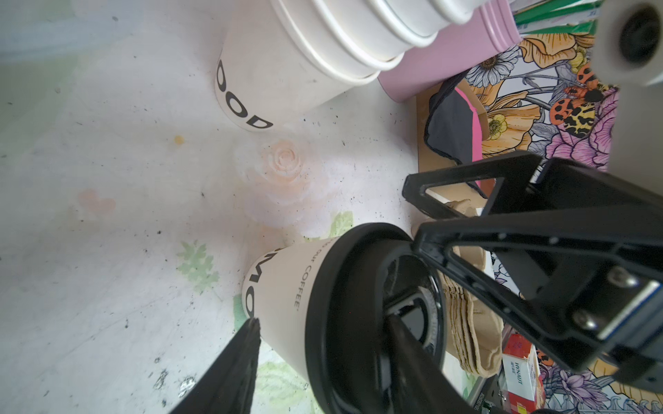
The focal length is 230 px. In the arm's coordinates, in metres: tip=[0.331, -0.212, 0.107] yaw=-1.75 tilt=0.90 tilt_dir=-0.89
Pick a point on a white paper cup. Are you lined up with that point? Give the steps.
White paper cup: at (275, 78)
Going straight down, the gripper lands at: (317, 328)
Offset right in the image ≈ -0.007 m
Offset up in the image ≈ 0.125 m
Image right, in the arm's axes = (cos(yaw), sin(yaw)) = (cos(-1.75), sin(-1.75)) = (-0.178, -0.984)
Image up, in the arm's axes = (-sin(yaw), cos(yaw)) = (0.984, -0.178)
Move = offset right × image right + offset up × image up = -0.007 × (-0.178, -0.984) + 0.125 × (0.984, -0.178) = (0.124, -0.015) m
New position = tip + move = (0.331, -0.212) + (0.124, -0.015) = (0.455, -0.227) m
Distance to move = √(0.124² + (-0.015)²) = 0.125 m
Lined up (within 0.02 m)? 0.125 ≥ 0.02, so no
